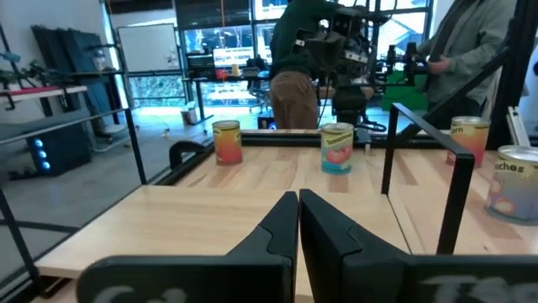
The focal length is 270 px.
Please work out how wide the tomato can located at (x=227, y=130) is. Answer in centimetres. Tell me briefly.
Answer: The real-world width of the tomato can located at (x=227, y=130) is close to 6.4 cm.
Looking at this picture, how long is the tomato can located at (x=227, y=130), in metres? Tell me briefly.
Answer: Along its longest axis, the tomato can located at (x=227, y=130) measures 0.105 m.
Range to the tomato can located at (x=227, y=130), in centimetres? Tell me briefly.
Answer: Along the camera's viewing axis, the tomato can located at (x=227, y=130) is 63.3 cm out.
